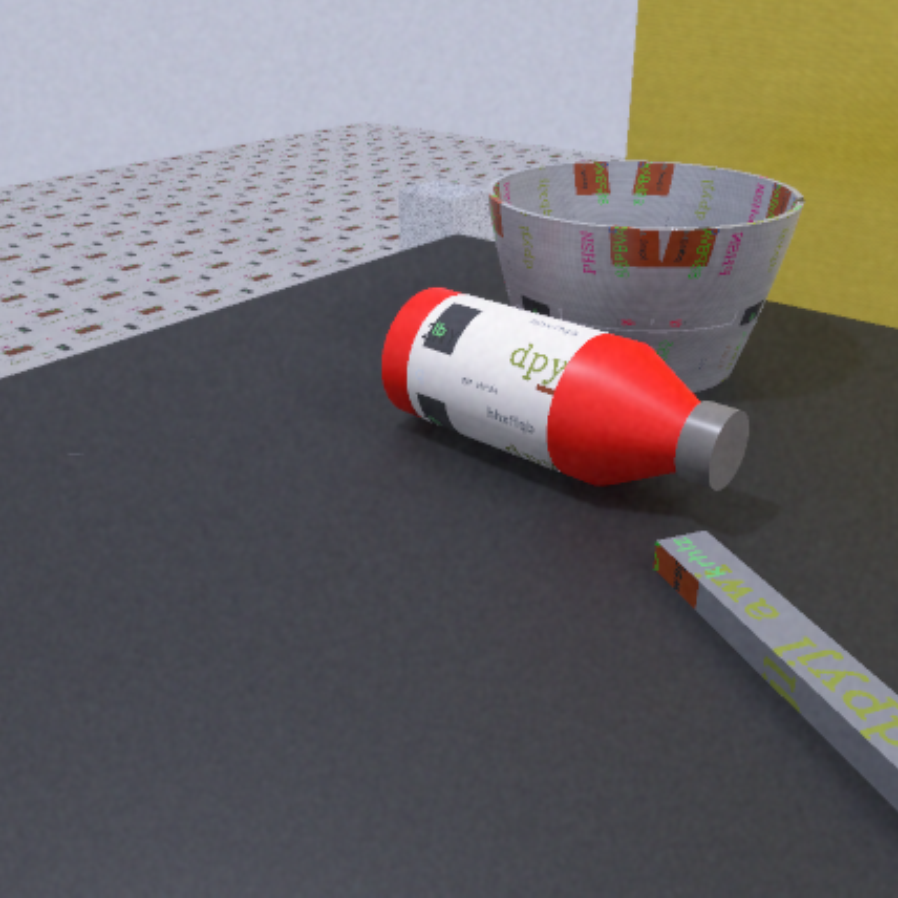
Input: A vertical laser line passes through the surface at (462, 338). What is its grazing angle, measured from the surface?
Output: 47°
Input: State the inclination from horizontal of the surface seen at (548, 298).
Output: 76°
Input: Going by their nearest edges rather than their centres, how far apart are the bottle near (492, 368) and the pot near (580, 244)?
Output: 3 centimetres
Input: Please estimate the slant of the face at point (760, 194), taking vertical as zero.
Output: 10°
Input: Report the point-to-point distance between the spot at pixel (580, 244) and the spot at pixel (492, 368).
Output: 8 centimetres
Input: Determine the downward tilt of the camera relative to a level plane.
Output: 27°
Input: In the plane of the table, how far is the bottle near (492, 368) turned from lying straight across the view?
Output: 41°
